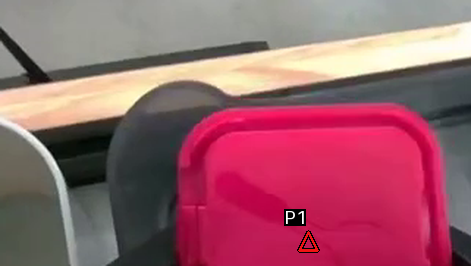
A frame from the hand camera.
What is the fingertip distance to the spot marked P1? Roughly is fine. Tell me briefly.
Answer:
The separation between the fingertips and the spot marked P1 measures 3 cm.
